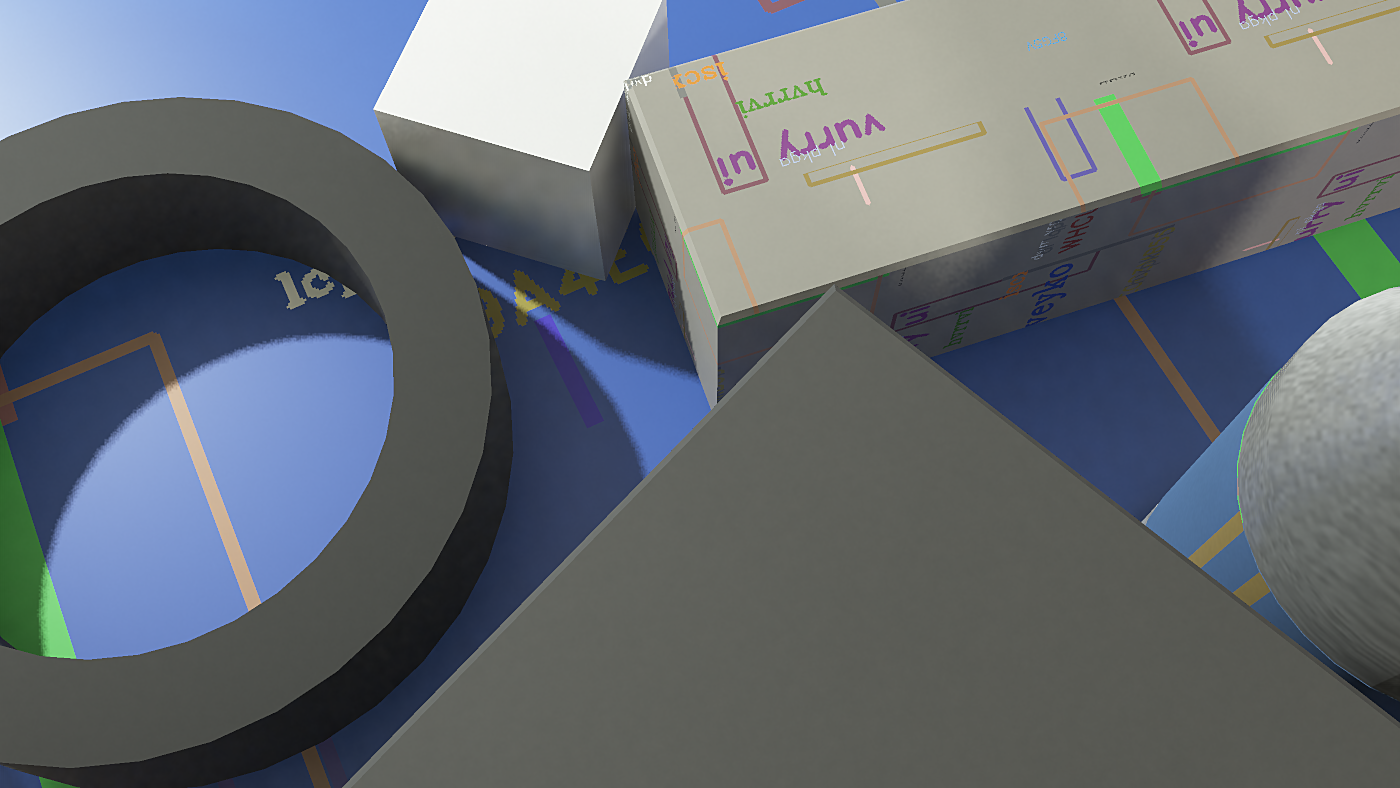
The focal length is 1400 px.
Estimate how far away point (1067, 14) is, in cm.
21.0
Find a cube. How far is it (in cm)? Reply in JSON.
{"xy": [525, 121], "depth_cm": 20.8}
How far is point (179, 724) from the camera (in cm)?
18.4
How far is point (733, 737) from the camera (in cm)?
12.0
